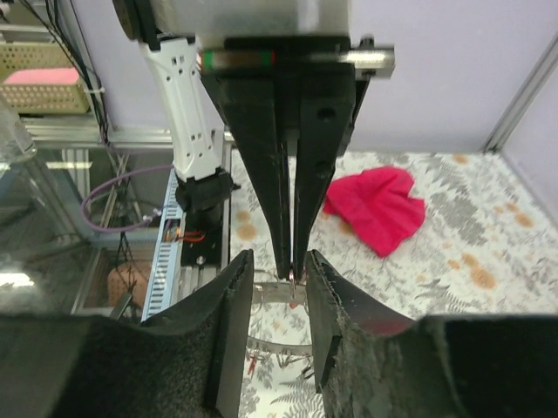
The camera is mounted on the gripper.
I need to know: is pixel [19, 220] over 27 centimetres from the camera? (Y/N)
Y
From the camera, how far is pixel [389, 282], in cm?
60.8 centimetres
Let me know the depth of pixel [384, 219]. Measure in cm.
66.7 centimetres
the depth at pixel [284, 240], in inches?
7.4 inches
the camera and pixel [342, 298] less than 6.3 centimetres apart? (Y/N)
N
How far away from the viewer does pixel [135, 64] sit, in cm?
72.1 centimetres
